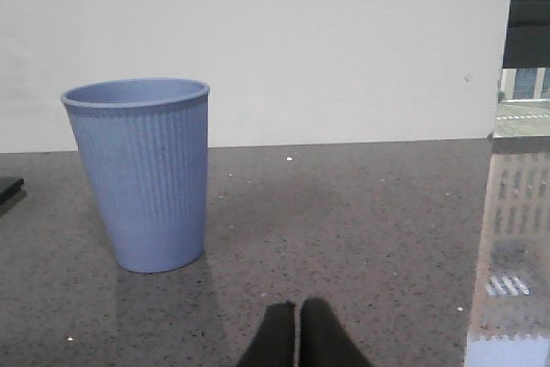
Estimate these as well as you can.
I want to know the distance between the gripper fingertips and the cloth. not in the image
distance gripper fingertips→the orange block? not in the image
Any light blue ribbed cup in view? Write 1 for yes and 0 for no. 1
